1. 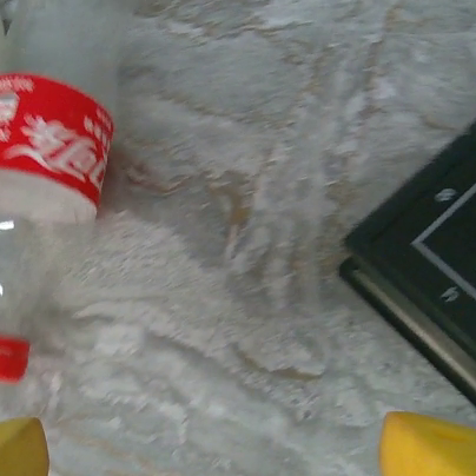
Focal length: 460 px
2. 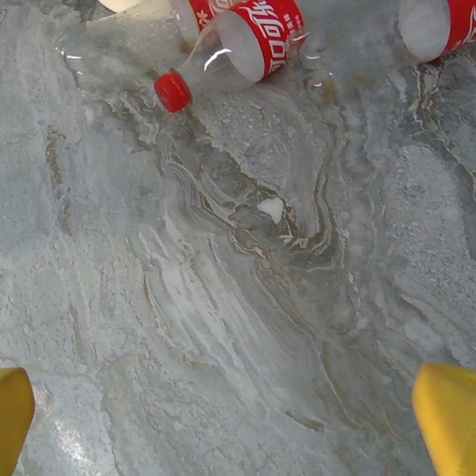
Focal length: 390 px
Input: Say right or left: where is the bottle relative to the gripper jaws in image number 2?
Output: right
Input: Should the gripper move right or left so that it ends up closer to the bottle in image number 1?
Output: left
